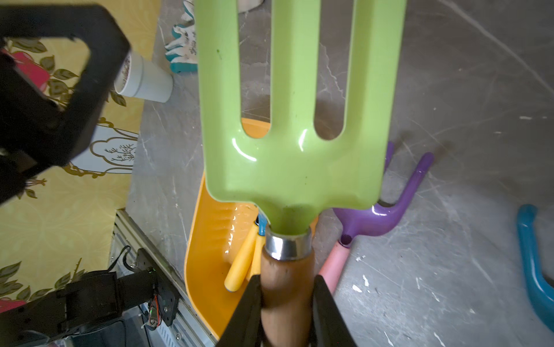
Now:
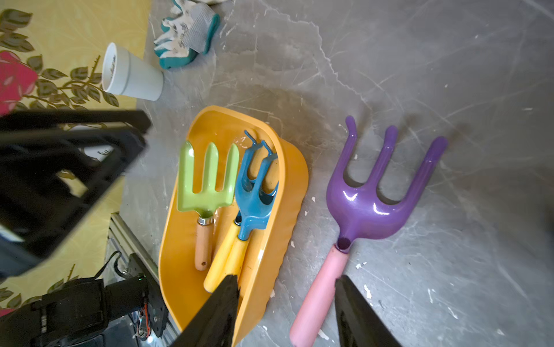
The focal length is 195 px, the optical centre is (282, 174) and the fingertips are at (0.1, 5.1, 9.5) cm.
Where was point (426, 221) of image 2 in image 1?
[416, 221]
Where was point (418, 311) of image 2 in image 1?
[408, 296]
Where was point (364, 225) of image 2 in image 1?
[364, 224]
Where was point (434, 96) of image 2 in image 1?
[424, 116]
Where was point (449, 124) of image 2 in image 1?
[436, 141]
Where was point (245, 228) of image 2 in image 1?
[263, 227]
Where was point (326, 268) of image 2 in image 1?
[331, 261]
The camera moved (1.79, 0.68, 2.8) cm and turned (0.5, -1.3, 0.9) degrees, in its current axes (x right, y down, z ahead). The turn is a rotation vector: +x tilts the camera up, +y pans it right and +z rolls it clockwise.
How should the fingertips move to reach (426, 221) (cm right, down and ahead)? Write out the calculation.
Match in image 1: (416, 221)
Lens distortion: small
Corrected for the turn = (416, 221) rotated by (-0.5, 1.3, -0.9) degrees = (424, 221)
Parallax in x = 424 - 426 = -2 px, too small to triangulate
Depth ~ 15.6 cm
Right of the camera ~ 11.5 cm
Down from the camera ~ 3.5 cm
From the fingertips = (right, down, depth) - fingertips = (11.5, 3.5, 15.6) - (0.1, 5.1, 9.5) = (11.4, -1.6, 6.1) cm
Between the fingers? no
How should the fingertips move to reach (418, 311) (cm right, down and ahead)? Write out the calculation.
Match in image 1: (408, 296)
Lens distortion: small
Corrected for the turn = (408, 296) rotated by (-0.5, 1.3, -0.9) degrees = (417, 298)
Parallax in y = 298 - 311 = -13 px
Pixels from centre = 298 - 174 = 124 px
Depth = (focal length * move down - pixels from centre * move ahead) / parallax = (195 * 0.68 - 124 * 2.8) / (-13) = (132.6 - 347.2) / (-13) = -214.6 / (-13) = 16.5 cm
Right of the camera ~ 11.6 cm
Down from the camera ~ 10.8 cm
From the fingertips = (right, down, depth) - fingertips = (11.6, 10.8, 16.5) - (0.1, 5.1, 9.5) = (11.5, 5.7, 7.0) cm
Between the fingers? no
